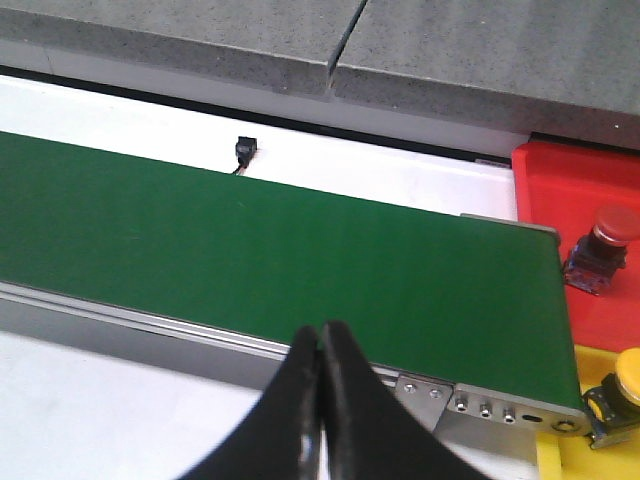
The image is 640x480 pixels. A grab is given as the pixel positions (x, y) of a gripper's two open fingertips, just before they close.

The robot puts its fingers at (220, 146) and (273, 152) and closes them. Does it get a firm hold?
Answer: Yes

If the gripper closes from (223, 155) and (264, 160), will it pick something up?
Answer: No

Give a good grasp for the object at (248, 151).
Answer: [[223, 139], [264, 165]]

